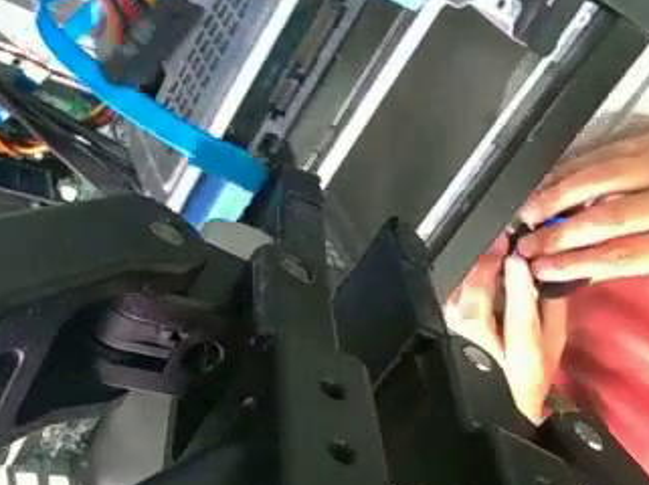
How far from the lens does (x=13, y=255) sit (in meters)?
0.090

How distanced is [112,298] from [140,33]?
3.62 inches

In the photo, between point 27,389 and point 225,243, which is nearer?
point 27,389

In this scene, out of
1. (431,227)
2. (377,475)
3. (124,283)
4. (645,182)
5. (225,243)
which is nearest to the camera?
(377,475)

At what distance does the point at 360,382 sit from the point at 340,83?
166 millimetres

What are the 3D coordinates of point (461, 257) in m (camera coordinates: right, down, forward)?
(0.048, 0.006, 0.285)

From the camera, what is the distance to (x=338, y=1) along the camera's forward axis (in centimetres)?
23.4

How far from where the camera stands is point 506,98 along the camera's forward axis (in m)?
0.263

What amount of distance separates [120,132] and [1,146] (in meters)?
0.051

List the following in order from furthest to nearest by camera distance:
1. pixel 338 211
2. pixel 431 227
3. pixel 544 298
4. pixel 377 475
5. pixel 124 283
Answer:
pixel 544 298 → pixel 338 211 → pixel 431 227 → pixel 124 283 → pixel 377 475

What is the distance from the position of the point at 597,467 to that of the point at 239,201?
0.163m

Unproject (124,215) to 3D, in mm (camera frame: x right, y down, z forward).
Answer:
(-28, -4, 112)

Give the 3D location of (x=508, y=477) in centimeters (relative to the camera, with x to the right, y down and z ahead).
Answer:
(2.1, 2.7, 9.1)

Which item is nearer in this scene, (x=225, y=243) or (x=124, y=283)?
(x=124, y=283)

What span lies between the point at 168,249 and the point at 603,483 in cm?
6.8

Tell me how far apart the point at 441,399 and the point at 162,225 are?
4.8 centimetres

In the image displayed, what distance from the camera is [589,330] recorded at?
0.761 metres

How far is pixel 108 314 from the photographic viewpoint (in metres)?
0.107

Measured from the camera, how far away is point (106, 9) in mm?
191

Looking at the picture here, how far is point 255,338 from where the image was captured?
0.345 ft

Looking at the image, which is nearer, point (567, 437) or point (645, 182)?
point (567, 437)

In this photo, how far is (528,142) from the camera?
0.263 meters

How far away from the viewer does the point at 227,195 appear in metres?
0.252
